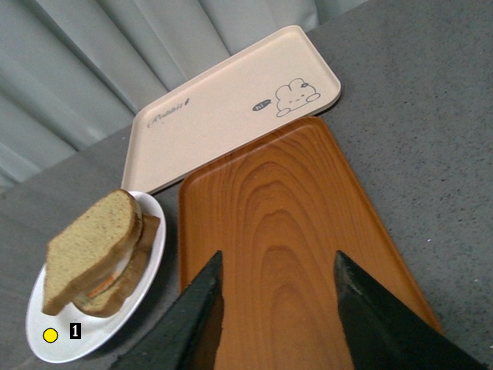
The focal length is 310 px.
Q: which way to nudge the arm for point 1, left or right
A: left
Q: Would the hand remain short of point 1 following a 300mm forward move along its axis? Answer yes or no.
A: no
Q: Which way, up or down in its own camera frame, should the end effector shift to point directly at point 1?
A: down
